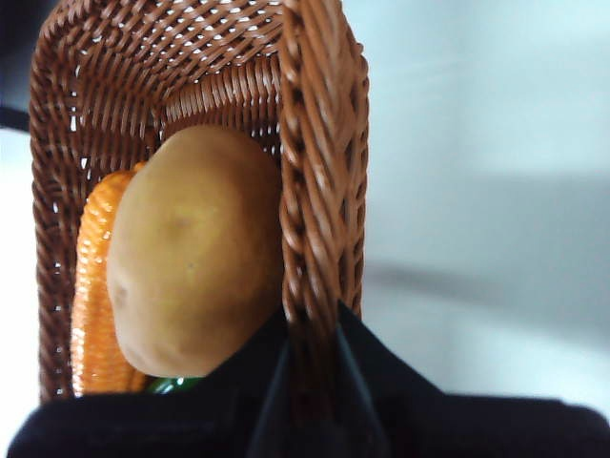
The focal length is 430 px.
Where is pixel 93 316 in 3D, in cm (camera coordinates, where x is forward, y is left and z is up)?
(19.1, 9.6, -3.9)

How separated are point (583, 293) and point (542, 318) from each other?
20 mm

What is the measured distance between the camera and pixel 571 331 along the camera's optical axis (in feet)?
0.60

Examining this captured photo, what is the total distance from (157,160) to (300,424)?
100 millimetres

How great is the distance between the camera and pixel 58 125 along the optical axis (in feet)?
0.73

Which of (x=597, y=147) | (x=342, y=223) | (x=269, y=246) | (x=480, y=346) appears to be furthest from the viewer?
(x=480, y=346)

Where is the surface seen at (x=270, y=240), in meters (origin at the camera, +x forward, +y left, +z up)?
(0.145, 0.014, -0.004)

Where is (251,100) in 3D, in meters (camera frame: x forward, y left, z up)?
(0.207, 0.030, 0.061)

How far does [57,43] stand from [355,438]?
22.7 cm

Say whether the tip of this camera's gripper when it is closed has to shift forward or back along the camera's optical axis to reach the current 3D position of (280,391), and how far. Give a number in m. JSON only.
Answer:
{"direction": "back", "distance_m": 0.027}

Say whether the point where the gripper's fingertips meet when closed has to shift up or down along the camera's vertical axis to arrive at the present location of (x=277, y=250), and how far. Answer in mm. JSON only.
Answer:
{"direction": "up", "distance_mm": 22}

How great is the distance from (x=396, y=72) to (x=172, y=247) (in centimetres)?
17.4

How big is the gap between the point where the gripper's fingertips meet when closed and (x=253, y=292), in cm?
2.9

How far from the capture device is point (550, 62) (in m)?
0.20

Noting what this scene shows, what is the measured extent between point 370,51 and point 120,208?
17.9cm

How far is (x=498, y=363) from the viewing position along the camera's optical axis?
200mm

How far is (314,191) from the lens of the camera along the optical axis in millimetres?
106

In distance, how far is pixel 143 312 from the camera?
139 millimetres

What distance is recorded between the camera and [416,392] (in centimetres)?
8.0

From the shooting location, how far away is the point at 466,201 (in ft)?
0.71

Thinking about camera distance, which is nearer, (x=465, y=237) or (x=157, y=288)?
(x=157, y=288)

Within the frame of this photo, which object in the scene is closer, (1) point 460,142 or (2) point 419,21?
(1) point 460,142

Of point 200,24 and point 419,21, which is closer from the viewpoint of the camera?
point 200,24

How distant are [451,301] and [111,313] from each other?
0.528ft

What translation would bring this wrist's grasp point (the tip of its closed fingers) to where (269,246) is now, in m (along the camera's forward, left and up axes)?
(0.022, 0.016, 0.023)

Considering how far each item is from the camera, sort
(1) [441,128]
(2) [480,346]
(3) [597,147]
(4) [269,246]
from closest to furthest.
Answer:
(4) [269,246] → (3) [597,147] → (2) [480,346] → (1) [441,128]

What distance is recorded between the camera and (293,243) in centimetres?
10.8
